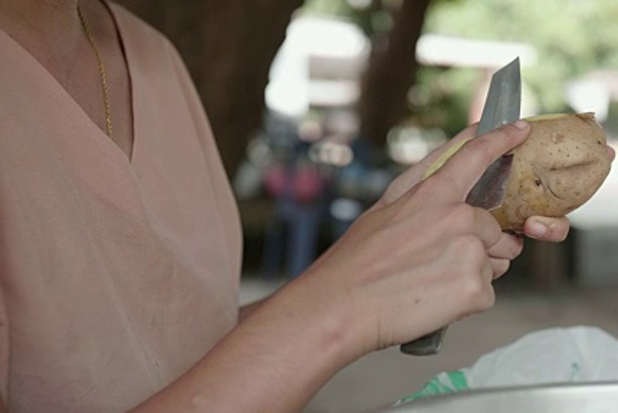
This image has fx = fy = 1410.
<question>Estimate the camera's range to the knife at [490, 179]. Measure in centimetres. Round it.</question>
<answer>about 97 cm</answer>
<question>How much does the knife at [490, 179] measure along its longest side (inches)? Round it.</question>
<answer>about 8 in</answer>
